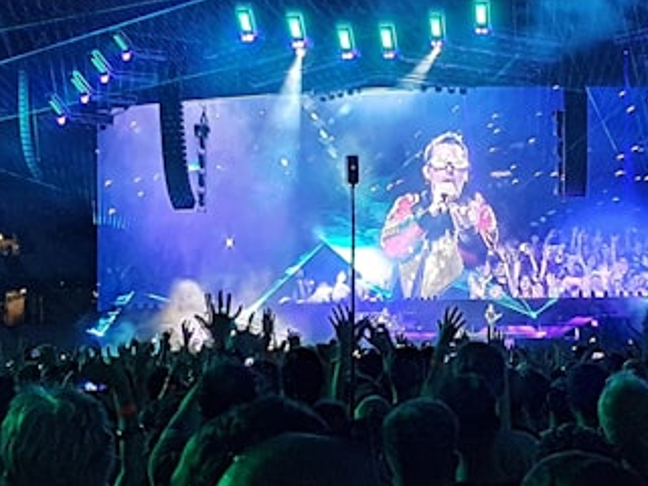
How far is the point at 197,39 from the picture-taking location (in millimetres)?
28364

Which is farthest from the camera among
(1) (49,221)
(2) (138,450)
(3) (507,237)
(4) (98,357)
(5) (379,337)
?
(1) (49,221)

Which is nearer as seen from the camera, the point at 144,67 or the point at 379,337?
the point at 379,337

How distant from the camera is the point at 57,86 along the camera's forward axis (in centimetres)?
3120

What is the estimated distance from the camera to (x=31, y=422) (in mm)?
2575

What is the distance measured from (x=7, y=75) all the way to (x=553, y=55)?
12270 mm

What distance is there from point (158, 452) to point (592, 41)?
2369 centimetres

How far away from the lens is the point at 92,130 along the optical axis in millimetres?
32605

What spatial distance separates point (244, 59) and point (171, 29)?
165 cm

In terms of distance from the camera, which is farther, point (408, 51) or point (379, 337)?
point (408, 51)

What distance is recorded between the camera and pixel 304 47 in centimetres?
2655

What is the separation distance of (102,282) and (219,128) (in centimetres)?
431

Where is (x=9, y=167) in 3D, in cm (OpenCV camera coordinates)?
(-803, -198, 3599)

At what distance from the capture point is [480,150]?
26566 mm

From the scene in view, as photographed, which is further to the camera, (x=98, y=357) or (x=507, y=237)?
(x=507, y=237)

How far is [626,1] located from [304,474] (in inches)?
1031

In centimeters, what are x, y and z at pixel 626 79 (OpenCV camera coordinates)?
(603, -325, 2636)

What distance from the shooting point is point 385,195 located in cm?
2717

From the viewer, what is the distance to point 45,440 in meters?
2.53

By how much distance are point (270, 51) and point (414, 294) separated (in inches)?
246

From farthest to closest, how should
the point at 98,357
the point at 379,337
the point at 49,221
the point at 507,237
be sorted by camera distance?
the point at 49,221
the point at 507,237
the point at 379,337
the point at 98,357

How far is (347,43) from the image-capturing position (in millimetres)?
24946

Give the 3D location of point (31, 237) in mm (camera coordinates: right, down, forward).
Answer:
(-7581, -159, 36601)
